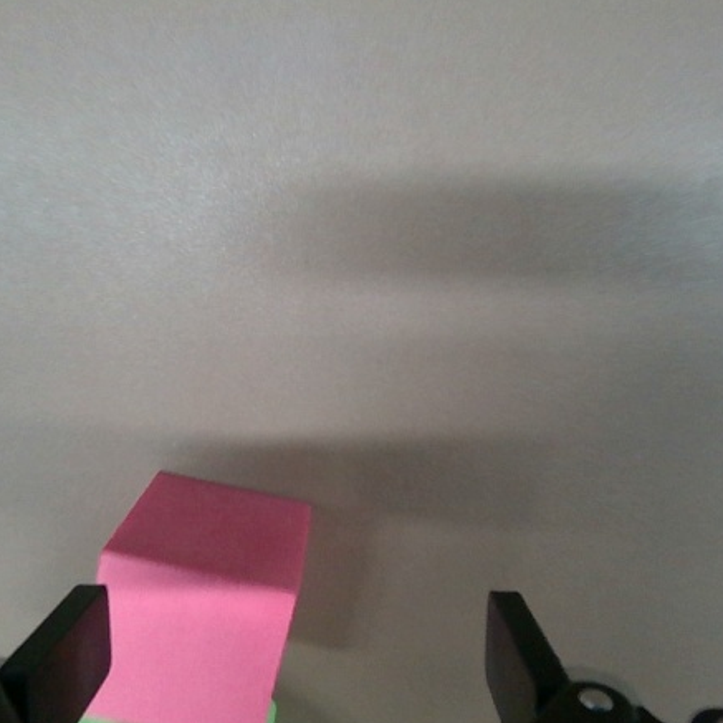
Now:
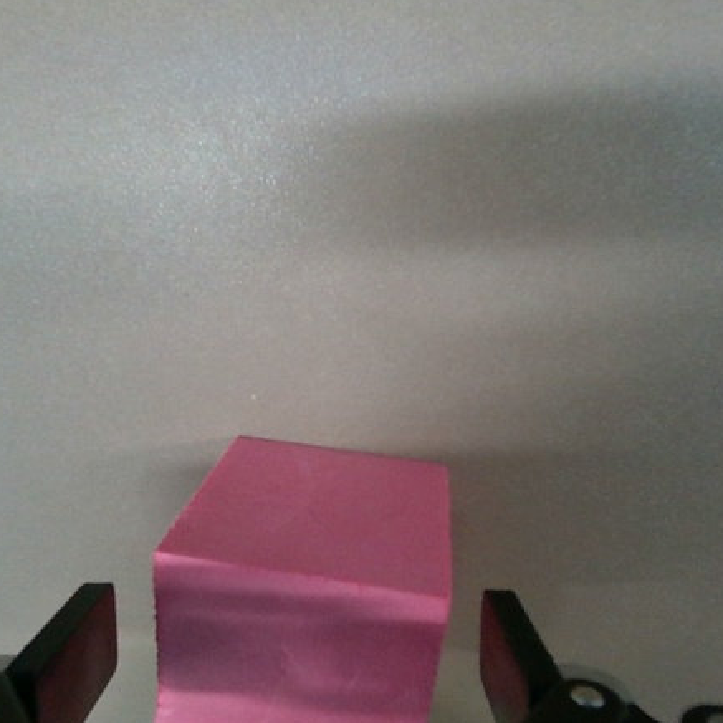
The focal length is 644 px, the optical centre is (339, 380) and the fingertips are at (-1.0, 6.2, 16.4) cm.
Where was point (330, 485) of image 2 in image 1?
[226, 512]
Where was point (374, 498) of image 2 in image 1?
[256, 524]
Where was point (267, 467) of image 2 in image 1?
[181, 496]
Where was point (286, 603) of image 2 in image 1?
[192, 595]
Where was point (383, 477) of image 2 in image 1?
[263, 509]
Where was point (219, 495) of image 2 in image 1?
[146, 513]
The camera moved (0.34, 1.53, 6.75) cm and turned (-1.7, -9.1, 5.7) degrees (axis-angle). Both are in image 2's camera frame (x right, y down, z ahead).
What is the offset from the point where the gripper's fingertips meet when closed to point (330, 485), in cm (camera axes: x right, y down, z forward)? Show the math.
Same point in image 1: (226, 512)
Lens distortion: small
With the camera's turn undone = (226, 512) rotated by (1.7, 9.1, -5.7) degrees = (342, 496)
Disparity in x = 342 − 330 = 12 px
Pixels from centre = 342 − 339 = 3 px
Depth = (focal length × move right − pixels from centre × move ahead) / disparity = (644 × 0.34 − 3 × 6.75) / 12 = (218.96 − 20.25) / 12 = 198.71 / 12 = 16.6 cm
Right of the camera = (x − centre x) × depth / focal length = (330 − 339) × 16.6 / 644 = -0.2 cm
Down from the camera = (y − centre y) × depth / focal length = (485 − 380) × 16.6 / 644 = 2.7 cm
Offset = (right, down, depth) − fingertips = (-0.2, 2.7, 16.6) − (-1.0, 6.2, 16.4) = (0.8, -3.5, 0.2) cm
Between the fingers? no
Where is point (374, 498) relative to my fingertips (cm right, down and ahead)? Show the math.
Same point in image 1: (256, 524)
Lens distortion: small
With the camera's turn undone = (256, 524) rotated by (1.7, 9.1, -5.7) degrees = (372, 506)
Disparity in y = 506 − 498 = 8 px, too small to triangulate
Depth ≈ 15.6 cm
Right of the camera = (x − centre x) × depth / focal length = (374 − 339) × 15.6 / 644 = 0.8 cm
Down from the camera = (y − centre y) × depth / focal length = (498 − 380) × 15.6 / 644 = 2.9 cm
Offset = (right, down, depth) − fingertips = (0.8, 2.9, 15.6) − (-1.0, 6.2, 16.4) = (1.8, -3.3, -0.8) cm
Between the fingers? no
